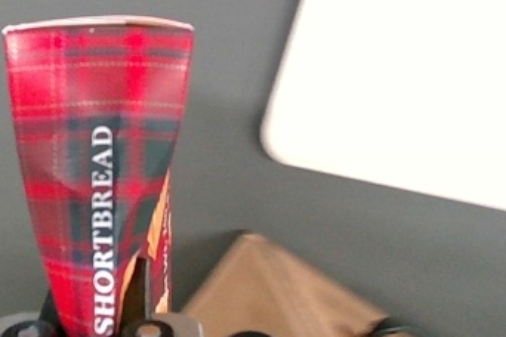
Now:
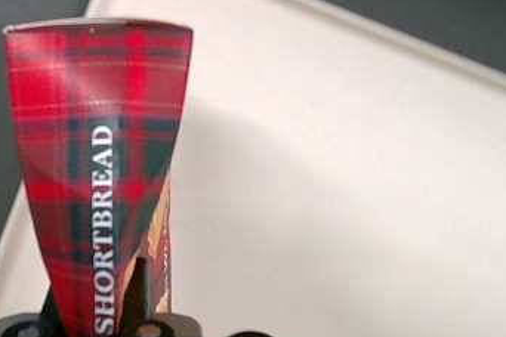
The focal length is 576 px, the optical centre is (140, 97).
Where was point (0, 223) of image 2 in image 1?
[281, 61]
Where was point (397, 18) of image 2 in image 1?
out of view
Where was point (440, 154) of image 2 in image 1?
out of view
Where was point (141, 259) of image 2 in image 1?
on the gripper
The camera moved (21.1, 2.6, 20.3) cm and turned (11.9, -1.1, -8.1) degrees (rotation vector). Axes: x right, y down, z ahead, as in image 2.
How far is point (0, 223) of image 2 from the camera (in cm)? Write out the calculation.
Match in image 1: (281, 61)
Lens distortion: small
Corrected for the turn = (281, 61) rotated by (-11.9, 1.1, 8.1) degrees = (290, 203)
Parallax in x = 290 - 0 = 290 px
Pixels from centre = 290 - 140 = 150 px
Depth = (focal length * move right - pixels from centre * move ahead) / parallax = (576 * 21.1 - 150 * 20.3) / 290 = (12153.6 - 3045) / 290 = 9108.6 / 290 = 31.4 cm
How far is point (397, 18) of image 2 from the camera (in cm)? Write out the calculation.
Match in image 1: out of view, so can't triangulate
Estimated depth ~ 31.2 cm
